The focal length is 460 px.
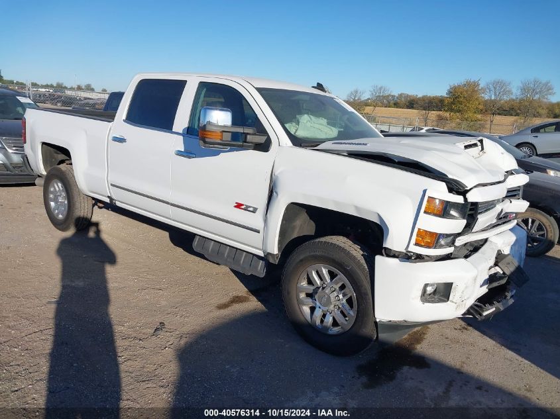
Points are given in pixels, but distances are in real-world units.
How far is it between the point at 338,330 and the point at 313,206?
3.13 feet

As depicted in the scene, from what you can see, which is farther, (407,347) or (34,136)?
(34,136)

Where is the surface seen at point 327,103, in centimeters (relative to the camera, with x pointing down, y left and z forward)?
(-110, -49, 472)

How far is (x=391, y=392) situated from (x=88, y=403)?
6.34 ft

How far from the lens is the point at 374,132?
4684 mm

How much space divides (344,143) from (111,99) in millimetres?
9673

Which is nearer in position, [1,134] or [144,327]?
[144,327]

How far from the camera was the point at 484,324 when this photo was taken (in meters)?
4.24

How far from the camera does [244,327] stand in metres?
3.83

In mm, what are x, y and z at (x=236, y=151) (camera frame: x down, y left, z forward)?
(-496, 372, 3887)

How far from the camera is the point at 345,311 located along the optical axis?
3.39 metres

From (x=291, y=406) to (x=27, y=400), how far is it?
1.58 meters

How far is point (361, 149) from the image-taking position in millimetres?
3393

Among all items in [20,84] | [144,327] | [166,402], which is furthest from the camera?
[20,84]

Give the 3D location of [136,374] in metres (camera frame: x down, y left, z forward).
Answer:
(1.11, 0.96, 3.06)

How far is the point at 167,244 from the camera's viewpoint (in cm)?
578

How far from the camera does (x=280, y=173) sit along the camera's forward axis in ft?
11.7

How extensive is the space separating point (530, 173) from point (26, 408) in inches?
246

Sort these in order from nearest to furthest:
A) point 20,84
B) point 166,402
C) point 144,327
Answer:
point 166,402 → point 144,327 → point 20,84

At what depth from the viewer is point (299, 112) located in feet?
13.9

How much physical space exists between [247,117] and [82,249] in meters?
2.70

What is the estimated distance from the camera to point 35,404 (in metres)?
2.69

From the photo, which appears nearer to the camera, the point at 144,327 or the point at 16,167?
the point at 144,327
